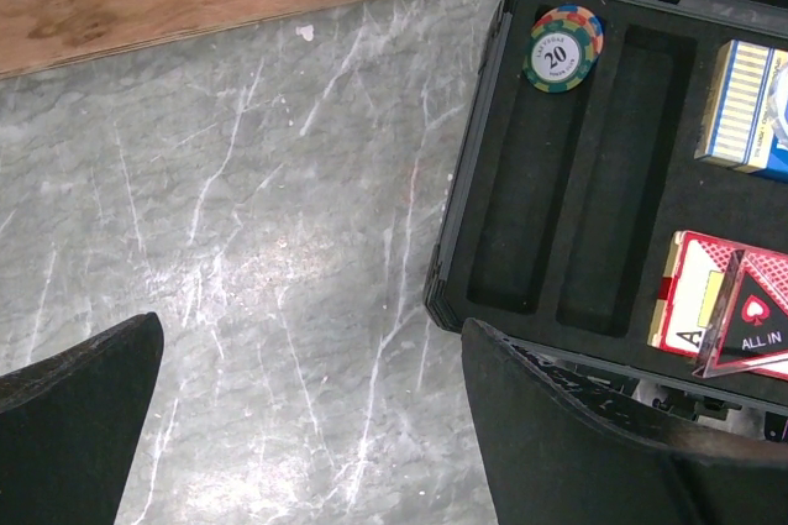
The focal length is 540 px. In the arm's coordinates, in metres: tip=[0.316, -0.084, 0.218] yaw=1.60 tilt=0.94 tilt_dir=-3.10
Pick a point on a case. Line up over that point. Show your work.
Case: at (581, 183)
Going straight down, the gripper lands at: (327, 310)
Offset right in the picture ≈ 0.142 m
Offset up in the picture ≈ 0.074 m
Picture right, in the arm's axes = (cos(yaw), sin(yaw)) = (cos(1.60), sin(1.60)) = (-0.029, 1.000)
Picture up, in the arm's axes = (-sin(yaw), cos(yaw)) = (-1.000, -0.029)
Move = offset right × picture right + offset up × picture up = 0.142 × (-0.029, 1.000) + 0.074 × (-1.000, -0.029) = (-0.078, 0.140) m
New position = tip + move = (0.316, -0.084) + (-0.078, 0.140) = (0.238, 0.056) m
Length of the move = √((-0.078)² + 0.140²) = 0.160 m
Lined up before the move (within 0.02 m)? 0.160 ≥ 0.02, so no
